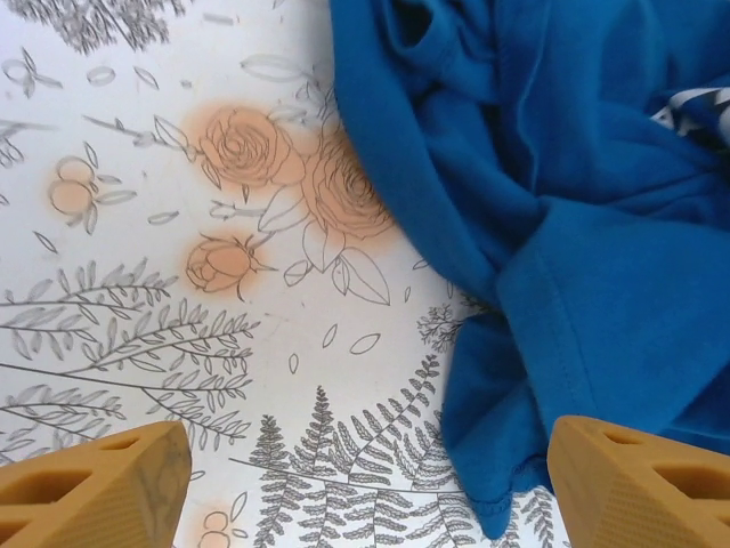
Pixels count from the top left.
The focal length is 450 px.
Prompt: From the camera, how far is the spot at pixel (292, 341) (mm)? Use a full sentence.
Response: From where the picture was taken, the spot at pixel (292, 341) is about 147mm away.

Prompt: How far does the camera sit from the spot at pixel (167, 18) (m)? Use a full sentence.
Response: The camera is separated from the spot at pixel (167, 18) by 0.140m.

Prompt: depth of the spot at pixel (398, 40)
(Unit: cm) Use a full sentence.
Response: The camera is separated from the spot at pixel (398, 40) by 14.6cm.

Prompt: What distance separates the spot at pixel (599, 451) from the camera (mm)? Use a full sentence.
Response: From where the picture was taken, the spot at pixel (599, 451) is about 75mm away.

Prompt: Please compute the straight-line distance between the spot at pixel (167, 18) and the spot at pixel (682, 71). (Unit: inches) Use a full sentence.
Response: In the real scene, the spot at pixel (167, 18) and the spot at pixel (682, 71) are separated by 8.7in, point to point.

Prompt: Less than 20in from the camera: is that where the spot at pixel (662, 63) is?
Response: yes

